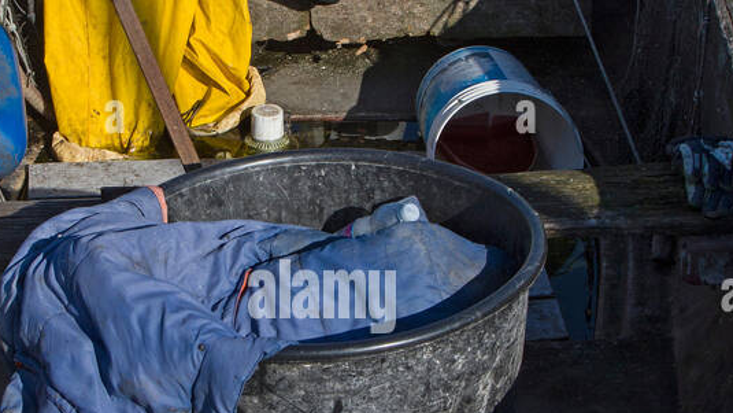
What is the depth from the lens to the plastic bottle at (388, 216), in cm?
367.0
